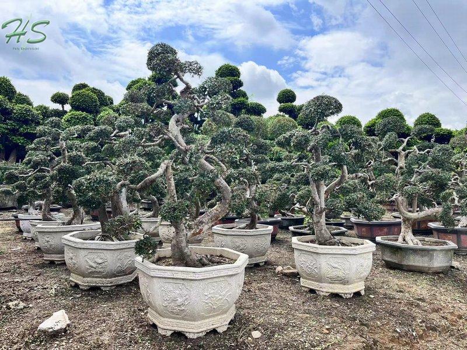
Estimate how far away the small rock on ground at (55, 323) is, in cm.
264.5
